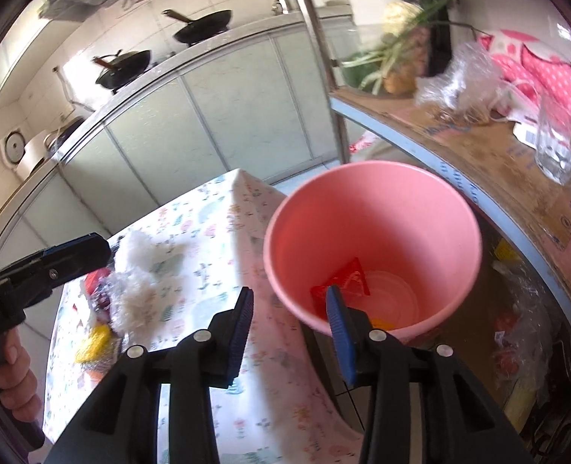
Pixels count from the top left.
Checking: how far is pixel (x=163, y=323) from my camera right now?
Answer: 23.0 centimetres
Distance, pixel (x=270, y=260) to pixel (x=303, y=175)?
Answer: 99.3 centimetres
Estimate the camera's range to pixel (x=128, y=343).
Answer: 20.6 centimetres
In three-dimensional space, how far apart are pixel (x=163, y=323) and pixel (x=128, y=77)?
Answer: 120.8 centimetres
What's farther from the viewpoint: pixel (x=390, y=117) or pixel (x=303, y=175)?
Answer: pixel (x=303, y=175)
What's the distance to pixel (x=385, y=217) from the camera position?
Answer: 32.7 centimetres
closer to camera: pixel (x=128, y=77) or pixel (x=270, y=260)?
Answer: pixel (x=270, y=260)
